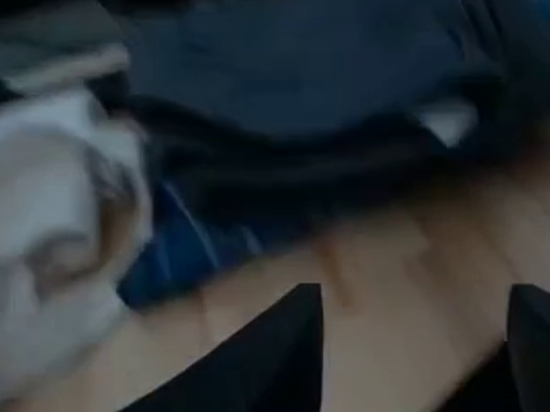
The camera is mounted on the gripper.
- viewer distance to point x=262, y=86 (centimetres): 36.6
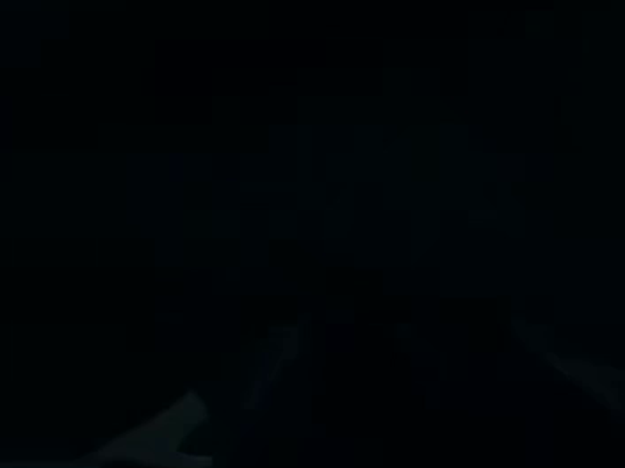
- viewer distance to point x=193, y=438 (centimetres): 6.3
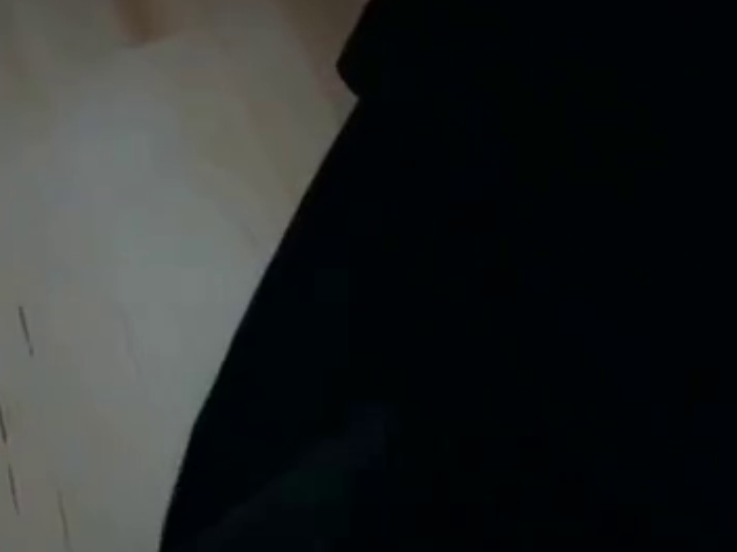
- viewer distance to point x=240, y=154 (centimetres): 18.6
